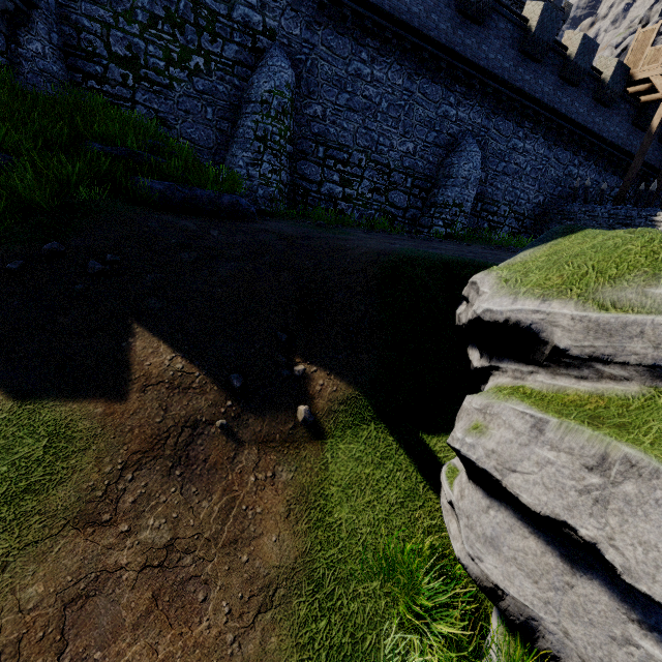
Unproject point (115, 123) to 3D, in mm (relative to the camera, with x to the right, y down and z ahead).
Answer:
(-5467, -5257, 8391)

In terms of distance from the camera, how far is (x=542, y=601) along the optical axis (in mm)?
3072

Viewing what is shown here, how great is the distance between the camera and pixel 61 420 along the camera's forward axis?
4.44m

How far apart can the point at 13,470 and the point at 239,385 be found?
113 inches

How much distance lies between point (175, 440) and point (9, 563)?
1.93 meters

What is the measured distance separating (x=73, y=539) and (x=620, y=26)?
389 ft

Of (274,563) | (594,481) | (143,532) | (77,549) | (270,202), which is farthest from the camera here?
(270,202)

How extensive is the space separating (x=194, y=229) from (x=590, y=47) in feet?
72.0

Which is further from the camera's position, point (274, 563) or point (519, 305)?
point (274, 563)

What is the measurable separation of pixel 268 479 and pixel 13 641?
286 cm

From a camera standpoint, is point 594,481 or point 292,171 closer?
point 594,481

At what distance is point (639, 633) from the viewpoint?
8.30 feet

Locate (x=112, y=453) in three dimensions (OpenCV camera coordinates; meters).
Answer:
(-2.90, 1.63, 4.39)

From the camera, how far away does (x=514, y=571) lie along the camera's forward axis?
10.7ft

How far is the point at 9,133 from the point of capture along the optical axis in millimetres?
7312

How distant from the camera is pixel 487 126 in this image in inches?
693

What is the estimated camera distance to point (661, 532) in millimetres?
2131

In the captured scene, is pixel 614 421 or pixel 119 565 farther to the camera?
pixel 119 565

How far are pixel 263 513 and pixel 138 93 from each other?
50.0 ft

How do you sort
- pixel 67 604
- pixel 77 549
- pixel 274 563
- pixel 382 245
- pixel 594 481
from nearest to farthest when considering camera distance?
pixel 594 481, pixel 67 604, pixel 77 549, pixel 274 563, pixel 382 245

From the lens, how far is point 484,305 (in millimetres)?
3752

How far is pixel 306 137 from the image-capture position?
587 inches

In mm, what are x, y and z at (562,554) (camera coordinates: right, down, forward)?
(2098, 2032, 3004)
